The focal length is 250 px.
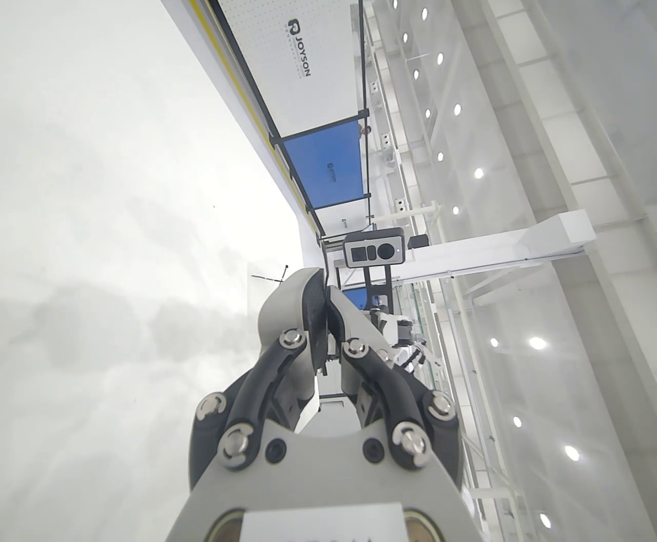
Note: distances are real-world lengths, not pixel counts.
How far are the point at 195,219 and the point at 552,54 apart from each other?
4.89 metres

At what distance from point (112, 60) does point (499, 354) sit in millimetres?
5187

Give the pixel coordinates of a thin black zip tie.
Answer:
(268, 278)

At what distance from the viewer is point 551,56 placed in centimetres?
279.5

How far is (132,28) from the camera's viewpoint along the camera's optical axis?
21.9cm

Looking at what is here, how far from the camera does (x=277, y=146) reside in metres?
2.35

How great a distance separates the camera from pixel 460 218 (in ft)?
14.78

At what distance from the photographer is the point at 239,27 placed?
144.8 cm

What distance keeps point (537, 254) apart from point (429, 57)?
14.422 ft

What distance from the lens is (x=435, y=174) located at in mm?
4947

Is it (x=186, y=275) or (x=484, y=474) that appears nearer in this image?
(x=186, y=275)

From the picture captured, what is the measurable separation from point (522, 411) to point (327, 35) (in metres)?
5.22

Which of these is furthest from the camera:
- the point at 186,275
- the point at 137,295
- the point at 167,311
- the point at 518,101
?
the point at 518,101

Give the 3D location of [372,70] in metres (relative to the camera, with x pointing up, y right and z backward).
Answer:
(4.637, 1.005, -4.898)

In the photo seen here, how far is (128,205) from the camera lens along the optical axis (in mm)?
191

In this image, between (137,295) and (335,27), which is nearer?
(137,295)

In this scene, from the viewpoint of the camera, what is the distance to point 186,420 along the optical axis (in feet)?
0.69

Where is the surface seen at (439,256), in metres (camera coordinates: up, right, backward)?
(0.468, 1.797, -3.651)
